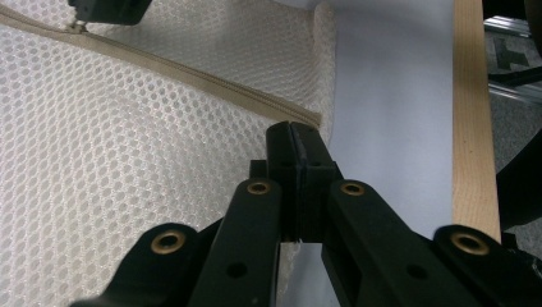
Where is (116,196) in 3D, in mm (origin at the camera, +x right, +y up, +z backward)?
(-55, -15, -99)

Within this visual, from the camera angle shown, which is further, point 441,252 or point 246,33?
point 246,33

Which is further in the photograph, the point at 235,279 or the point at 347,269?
the point at 347,269

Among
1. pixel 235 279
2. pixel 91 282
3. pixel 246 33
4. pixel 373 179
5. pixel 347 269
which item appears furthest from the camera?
pixel 246 33

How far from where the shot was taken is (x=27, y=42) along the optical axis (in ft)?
0.408

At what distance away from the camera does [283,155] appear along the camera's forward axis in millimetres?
81

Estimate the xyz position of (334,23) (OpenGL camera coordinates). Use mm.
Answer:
(34, 71, -151)

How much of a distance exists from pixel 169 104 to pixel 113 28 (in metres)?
0.058

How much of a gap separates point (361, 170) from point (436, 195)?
0.032 m

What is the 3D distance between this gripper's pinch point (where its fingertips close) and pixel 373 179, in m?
0.034

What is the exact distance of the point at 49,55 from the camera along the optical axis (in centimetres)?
12.3

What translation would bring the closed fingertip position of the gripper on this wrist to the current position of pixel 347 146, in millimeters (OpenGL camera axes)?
(23, 5, -10)

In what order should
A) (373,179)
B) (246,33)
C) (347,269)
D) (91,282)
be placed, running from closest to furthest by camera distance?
(347,269), (91,282), (373,179), (246,33)

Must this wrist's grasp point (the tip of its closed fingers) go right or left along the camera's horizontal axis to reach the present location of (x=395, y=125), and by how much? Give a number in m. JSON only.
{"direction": "right", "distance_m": 0.048}

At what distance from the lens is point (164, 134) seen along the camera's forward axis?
0.363 ft

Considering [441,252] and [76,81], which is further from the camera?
[76,81]

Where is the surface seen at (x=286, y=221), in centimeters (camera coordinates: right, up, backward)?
(0.4, -1.9, -7.8)

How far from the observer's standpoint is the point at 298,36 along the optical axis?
14.6cm

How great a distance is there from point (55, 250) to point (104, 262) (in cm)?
1.7

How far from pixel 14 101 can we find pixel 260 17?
0.118 meters

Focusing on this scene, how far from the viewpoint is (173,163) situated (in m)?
0.107

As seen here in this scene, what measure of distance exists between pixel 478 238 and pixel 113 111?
12.7 cm

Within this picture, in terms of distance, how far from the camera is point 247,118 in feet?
0.385

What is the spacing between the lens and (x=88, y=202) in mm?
98

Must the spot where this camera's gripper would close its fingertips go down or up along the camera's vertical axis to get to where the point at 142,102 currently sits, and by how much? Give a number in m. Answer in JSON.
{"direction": "up", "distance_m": 0.023}

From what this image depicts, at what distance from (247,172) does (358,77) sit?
0.260 ft

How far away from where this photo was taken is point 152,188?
4.02 inches
